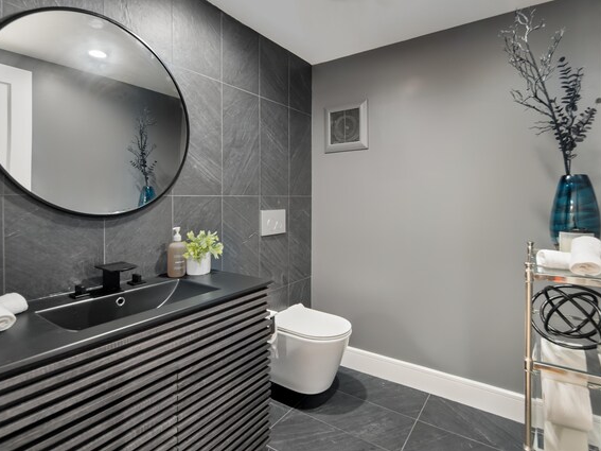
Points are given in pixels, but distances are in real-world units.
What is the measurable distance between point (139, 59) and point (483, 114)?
1867 millimetres

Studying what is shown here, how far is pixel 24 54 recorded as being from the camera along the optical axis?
1148 millimetres

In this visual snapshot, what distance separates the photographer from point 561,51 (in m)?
1.79

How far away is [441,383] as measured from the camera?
2.14 m

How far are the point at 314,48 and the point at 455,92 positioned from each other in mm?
976

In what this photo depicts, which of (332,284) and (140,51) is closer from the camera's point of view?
(140,51)

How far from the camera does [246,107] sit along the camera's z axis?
2.05 m

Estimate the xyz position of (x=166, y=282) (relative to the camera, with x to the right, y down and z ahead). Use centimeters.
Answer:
(-60, 26, 148)

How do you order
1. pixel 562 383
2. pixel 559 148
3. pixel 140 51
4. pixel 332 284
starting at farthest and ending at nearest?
pixel 332 284, pixel 559 148, pixel 140 51, pixel 562 383

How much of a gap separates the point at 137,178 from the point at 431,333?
196 cm

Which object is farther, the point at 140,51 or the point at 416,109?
the point at 416,109

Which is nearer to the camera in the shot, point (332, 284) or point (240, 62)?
point (240, 62)

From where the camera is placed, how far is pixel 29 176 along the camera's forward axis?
3.79 ft

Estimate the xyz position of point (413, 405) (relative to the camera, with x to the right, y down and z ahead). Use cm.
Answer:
(68, 109, 204)

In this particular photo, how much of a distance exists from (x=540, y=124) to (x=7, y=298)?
8.11 ft

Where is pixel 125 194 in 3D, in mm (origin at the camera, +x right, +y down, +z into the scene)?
(-768, -135, 1445)

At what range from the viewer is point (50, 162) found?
3.97 feet

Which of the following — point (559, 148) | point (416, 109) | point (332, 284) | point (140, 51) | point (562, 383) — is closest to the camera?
point (562, 383)

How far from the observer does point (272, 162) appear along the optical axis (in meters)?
2.26

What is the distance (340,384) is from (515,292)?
48.1 inches

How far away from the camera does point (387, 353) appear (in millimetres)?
2356

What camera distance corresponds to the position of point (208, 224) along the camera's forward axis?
6.02ft

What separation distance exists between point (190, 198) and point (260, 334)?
783 mm
